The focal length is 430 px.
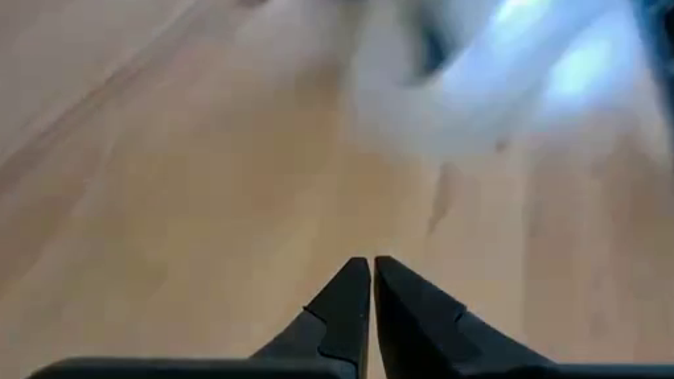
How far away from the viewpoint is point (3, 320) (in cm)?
13.1

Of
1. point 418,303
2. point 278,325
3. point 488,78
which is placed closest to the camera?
point 418,303

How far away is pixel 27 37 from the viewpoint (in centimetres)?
21.6

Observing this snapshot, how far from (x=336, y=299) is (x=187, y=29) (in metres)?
0.219

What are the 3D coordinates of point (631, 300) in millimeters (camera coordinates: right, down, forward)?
(128, 49, 189)

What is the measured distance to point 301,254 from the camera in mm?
169

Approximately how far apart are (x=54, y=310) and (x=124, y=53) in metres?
0.143

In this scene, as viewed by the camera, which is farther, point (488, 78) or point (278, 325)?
point (488, 78)

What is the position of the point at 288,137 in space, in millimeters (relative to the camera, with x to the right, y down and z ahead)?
(-24, -25, 208)

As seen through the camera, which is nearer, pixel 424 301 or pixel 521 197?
pixel 424 301

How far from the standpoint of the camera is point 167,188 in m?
0.175

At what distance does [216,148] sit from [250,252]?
5.7 centimetres

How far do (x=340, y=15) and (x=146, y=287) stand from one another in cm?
21.8

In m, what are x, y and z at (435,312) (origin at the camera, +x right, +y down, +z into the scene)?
(0.017, 0.021, 0.073)

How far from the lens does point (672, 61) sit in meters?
0.350

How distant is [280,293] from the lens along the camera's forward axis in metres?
0.157

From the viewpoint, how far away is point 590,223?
21.4cm

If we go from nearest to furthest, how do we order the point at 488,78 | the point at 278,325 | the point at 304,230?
the point at 278,325, the point at 304,230, the point at 488,78

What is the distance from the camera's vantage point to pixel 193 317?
145 mm

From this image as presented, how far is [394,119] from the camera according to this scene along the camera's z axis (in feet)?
0.764

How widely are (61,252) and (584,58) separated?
0.349m

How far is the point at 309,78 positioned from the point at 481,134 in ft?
0.328
